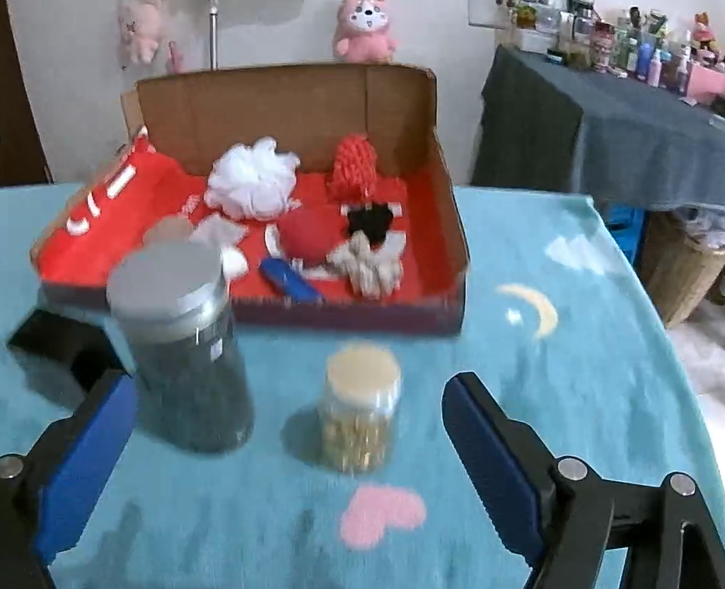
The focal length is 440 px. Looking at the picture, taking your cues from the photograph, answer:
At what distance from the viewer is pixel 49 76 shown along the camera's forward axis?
1.252m

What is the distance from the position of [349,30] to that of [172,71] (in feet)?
2.116

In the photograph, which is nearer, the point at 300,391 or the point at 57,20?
the point at 300,391

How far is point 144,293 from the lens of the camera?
0.173 meters

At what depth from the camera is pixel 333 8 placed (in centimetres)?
115.3

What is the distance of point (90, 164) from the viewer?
1.530 m

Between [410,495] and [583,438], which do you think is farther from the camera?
[583,438]

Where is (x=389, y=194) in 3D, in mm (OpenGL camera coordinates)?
(32, 112, -486)

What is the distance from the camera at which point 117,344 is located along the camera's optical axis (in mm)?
309

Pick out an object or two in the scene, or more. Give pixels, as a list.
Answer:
- cardboard box [450, 225]

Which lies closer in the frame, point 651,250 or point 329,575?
point 329,575

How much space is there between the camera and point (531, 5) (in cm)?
107.9

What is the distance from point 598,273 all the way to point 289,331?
304mm

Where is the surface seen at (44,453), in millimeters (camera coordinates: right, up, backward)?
(-60, -33, -65)

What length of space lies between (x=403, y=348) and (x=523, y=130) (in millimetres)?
926

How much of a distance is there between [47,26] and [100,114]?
0.456 m

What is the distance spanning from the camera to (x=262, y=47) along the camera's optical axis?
1.238 metres

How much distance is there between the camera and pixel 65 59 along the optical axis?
1215mm
